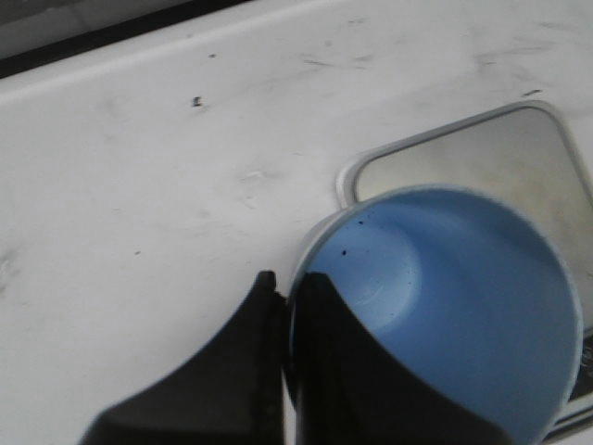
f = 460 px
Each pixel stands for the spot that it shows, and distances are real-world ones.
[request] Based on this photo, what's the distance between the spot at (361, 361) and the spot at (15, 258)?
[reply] about 29.1 centimeters
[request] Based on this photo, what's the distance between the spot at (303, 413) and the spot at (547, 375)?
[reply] about 7.5 centimeters
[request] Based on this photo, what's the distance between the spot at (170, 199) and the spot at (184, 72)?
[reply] about 9.0 centimeters
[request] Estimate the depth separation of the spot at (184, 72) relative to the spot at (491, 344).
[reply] about 17.6 centimeters
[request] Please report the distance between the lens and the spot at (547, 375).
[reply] about 12.5 centimeters
